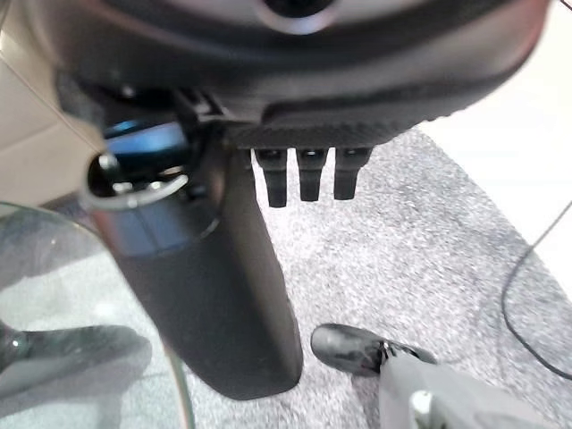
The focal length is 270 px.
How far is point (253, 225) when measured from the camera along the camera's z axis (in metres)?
0.076

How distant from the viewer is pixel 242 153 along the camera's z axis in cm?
7.3

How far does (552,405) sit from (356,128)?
51.3 cm

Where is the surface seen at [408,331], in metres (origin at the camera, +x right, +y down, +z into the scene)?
(0.192, 0.168, 0.416)

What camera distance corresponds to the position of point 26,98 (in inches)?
15.75

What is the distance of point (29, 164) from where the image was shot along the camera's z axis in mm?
475

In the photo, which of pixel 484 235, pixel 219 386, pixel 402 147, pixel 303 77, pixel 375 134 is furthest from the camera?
pixel 402 147

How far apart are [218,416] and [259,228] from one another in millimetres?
458

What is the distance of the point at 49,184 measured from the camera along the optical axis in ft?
1.724

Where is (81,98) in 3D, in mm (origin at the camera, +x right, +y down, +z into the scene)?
(-40, -25, 53)

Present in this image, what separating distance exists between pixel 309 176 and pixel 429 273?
0.397 metres

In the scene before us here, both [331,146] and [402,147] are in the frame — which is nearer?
[331,146]

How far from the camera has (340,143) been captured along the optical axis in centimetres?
7.6

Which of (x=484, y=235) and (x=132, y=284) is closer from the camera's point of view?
(x=132, y=284)

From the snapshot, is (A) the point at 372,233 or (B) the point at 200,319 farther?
(A) the point at 372,233

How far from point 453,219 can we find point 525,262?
0.121 m

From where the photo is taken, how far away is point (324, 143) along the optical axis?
76mm

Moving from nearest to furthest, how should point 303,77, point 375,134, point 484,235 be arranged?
point 303,77, point 375,134, point 484,235

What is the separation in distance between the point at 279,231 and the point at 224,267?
0.451m

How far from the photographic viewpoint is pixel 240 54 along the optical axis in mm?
45

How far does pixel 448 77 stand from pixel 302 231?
46.4cm

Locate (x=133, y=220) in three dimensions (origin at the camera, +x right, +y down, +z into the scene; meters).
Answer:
(-0.031, 0.000, 0.056)

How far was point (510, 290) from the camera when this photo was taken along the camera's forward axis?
0.417 meters
